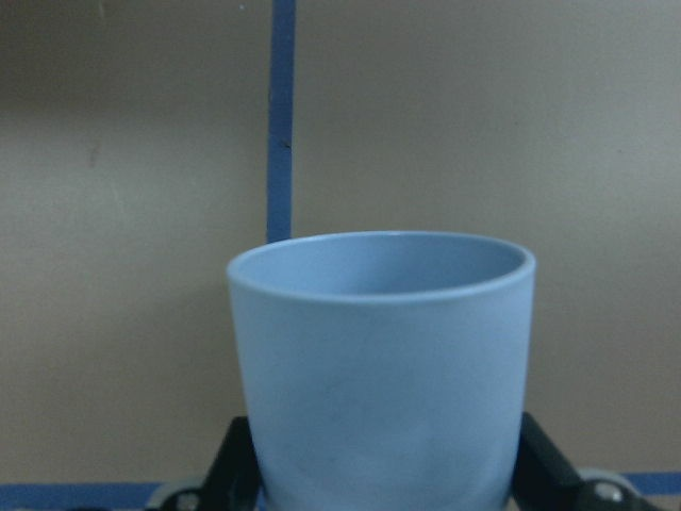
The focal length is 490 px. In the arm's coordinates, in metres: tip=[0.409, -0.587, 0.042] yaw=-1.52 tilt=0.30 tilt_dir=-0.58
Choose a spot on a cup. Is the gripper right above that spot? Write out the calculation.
Cup: at (383, 362)
Spot straight below the gripper: (379, 433)
Offset right in the picture ~ -0.007 m
Offset up in the picture ~ 0.025 m
Picture right, in the arm's axes = (cos(yaw), sin(yaw)) = (cos(-1.52), sin(-1.52)) = (0.051, -0.999)
Picture up, in the arm's axes = (-sin(yaw), cos(yaw)) = (0.999, 0.051)
Move = offset right * picture right + offset up * picture up = -0.007 * (0.051, -0.999) + 0.025 * (0.999, 0.051) = (0.025, 0.008) m
Target = tip + move = (0.409, -0.587) + (0.025, 0.008) = (0.434, -0.579) m
Distance to move = sqrt(0.025**2 + 0.008**2) = 0.026 m
Lined up (within 0.02 m)? 0.026 >= 0.02, so no
